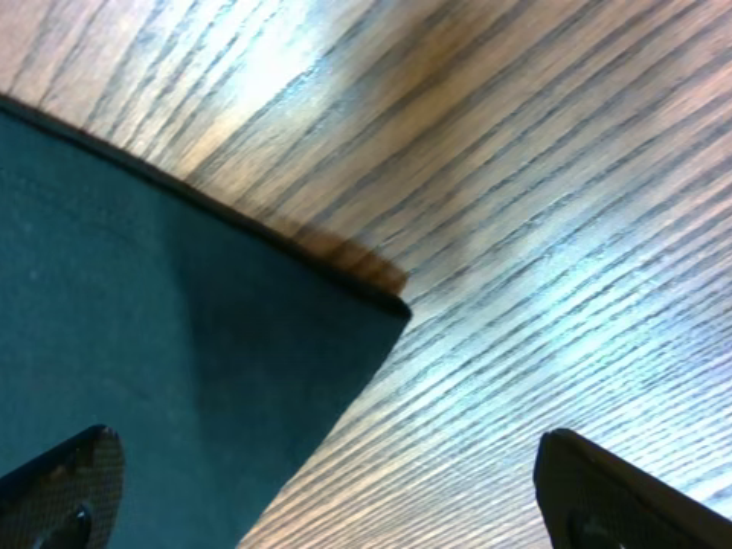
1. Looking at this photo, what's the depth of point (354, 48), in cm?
10.1 cm
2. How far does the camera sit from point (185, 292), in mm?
129 mm
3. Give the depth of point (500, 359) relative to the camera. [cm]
13.5 cm
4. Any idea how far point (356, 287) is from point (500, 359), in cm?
4.4 cm
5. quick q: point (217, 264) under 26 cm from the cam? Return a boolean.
True
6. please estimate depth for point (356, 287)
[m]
0.126 m
